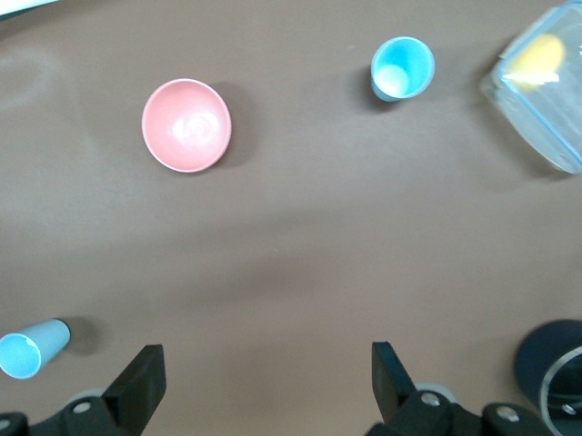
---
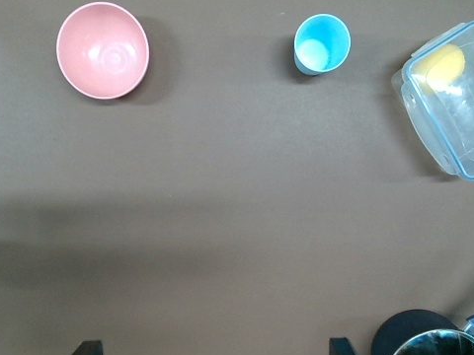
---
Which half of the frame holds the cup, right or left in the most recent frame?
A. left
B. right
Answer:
B
